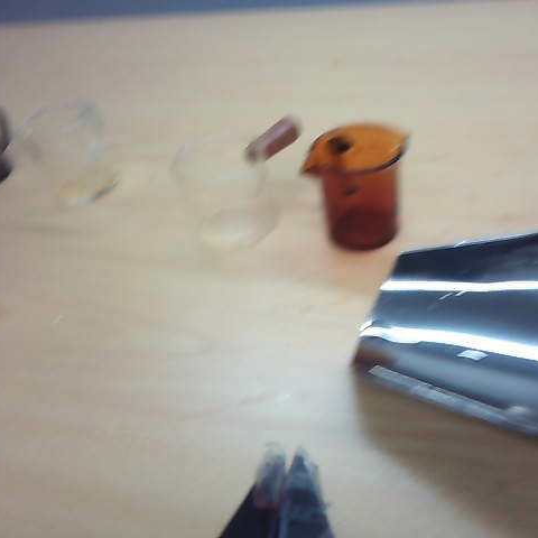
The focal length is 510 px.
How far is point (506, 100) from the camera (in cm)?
45.4
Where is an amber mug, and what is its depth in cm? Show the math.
Location: (354, 159)
Edge pixels: (345, 247), (356, 125)
Size in the image = √((356 − 345)² + (247 − 125)²) = 122 px
Actual size ≈ 7.7 cm
Depth = focal length × actual size / size in the image = 510 × 7.7 / 122 = 32.2 cm
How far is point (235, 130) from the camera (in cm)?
47.5
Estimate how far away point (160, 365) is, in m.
0.280
